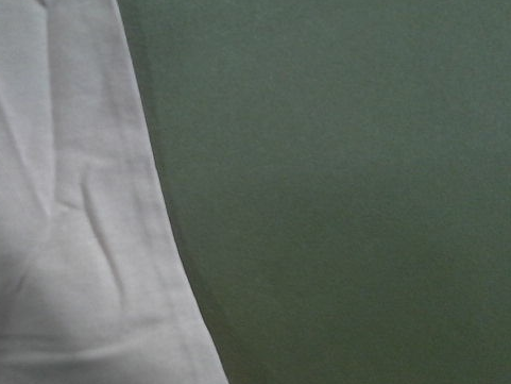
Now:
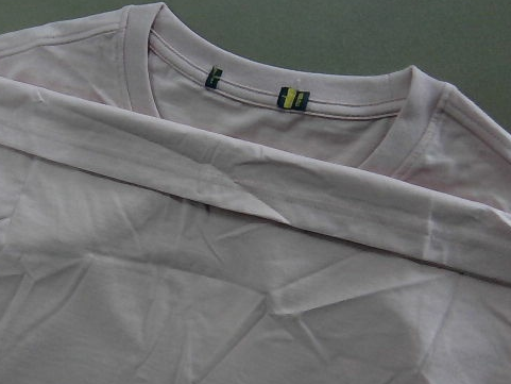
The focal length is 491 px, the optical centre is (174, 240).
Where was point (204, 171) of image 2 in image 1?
out of view
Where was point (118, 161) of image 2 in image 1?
out of view
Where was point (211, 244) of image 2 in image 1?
out of view
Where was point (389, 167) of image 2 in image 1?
out of view
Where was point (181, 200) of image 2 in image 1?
out of view
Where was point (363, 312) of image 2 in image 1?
out of view
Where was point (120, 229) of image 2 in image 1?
out of view
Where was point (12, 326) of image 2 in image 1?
out of view
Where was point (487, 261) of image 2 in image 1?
out of view
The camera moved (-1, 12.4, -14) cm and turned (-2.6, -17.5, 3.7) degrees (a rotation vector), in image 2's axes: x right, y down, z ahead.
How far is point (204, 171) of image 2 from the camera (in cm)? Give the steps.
Match in image 1: out of view, so can't triangulate
Estimated depth ≈ 28.7 cm
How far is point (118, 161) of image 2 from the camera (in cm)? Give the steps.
Match in image 1: out of view, so can't triangulate
Estimated depth ≈ 30.6 cm
